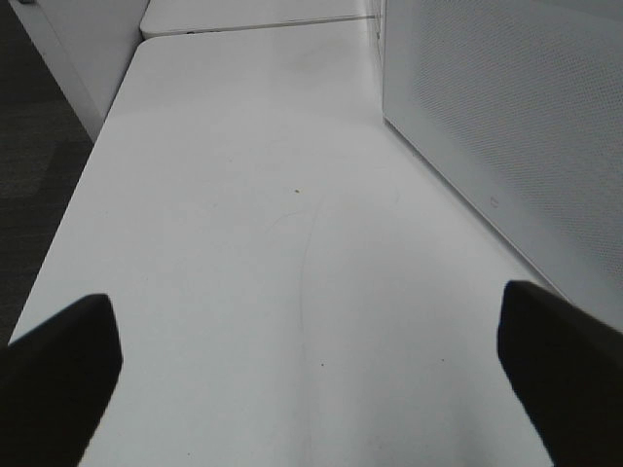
between the perforated white panel seen at <506, 117> and the table seen at <254, 244> which is further from camera
Options: the perforated white panel | the table
the table
between point <33, 322> and point <278, 38> which is further from camera
Options: point <278, 38> | point <33, 322>
point <278, 38>
between point <306, 371> and point <15, 166> which is further from camera
Options: point <15, 166> | point <306, 371>
point <15, 166>
